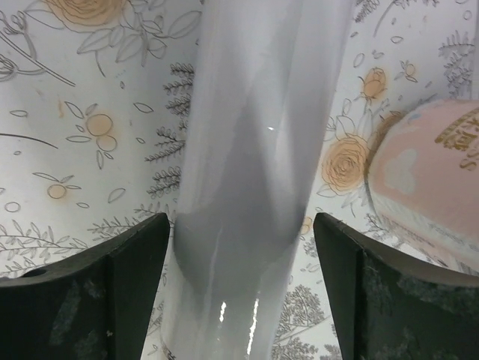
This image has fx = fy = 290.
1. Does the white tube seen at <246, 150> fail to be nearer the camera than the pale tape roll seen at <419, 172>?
No
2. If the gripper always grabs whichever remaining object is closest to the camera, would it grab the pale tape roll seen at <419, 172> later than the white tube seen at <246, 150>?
Yes
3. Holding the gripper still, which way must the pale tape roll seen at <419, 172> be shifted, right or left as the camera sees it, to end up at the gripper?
Left
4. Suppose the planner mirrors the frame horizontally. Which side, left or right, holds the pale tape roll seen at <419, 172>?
Left
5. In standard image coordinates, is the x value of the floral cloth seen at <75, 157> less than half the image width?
Yes
